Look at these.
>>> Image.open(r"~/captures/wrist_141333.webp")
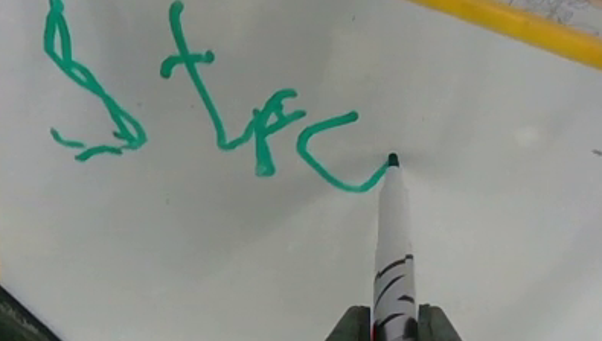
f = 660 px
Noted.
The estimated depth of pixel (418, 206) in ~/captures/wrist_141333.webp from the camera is 19.6cm.
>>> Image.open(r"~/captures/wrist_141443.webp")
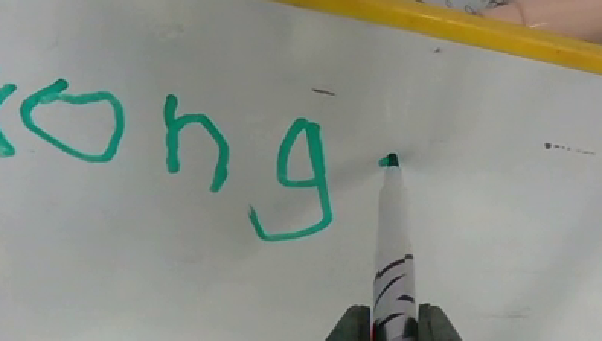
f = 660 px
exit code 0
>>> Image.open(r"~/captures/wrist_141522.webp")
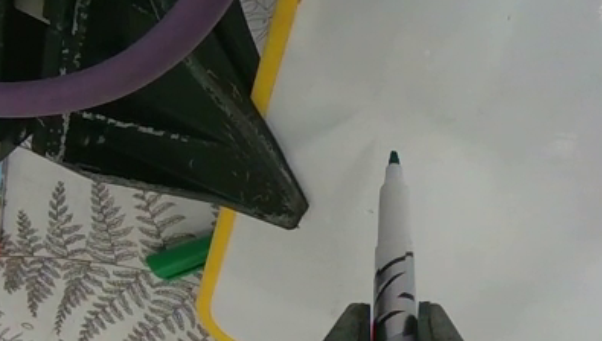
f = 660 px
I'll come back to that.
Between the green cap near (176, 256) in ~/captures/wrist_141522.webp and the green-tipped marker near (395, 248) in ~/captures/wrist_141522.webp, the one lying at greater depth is the green cap.
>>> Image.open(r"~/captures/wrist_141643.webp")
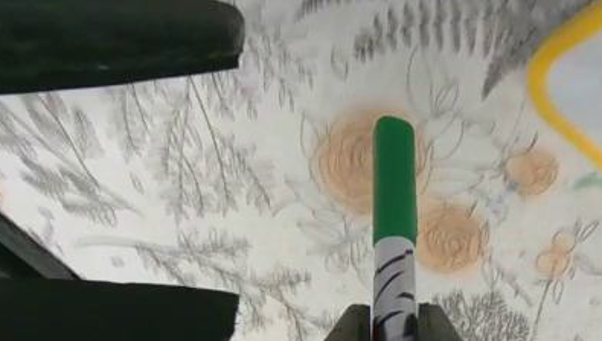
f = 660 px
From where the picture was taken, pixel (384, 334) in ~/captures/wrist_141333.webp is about 12.4cm away.
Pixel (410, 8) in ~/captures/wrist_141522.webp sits 18.6cm from the camera.
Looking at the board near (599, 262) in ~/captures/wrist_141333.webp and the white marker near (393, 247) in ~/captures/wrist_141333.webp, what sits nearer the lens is the white marker.
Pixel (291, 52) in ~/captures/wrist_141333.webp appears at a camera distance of 17.5cm.
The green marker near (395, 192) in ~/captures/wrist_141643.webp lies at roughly 16.6cm from the camera.
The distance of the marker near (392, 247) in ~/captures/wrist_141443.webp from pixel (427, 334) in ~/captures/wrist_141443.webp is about 3.5cm.
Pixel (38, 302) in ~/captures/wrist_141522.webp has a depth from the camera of 31.4cm.
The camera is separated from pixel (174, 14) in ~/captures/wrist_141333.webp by 17.5cm.
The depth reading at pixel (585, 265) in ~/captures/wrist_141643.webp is 24.0cm.
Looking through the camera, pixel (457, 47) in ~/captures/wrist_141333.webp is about 16.5cm away.
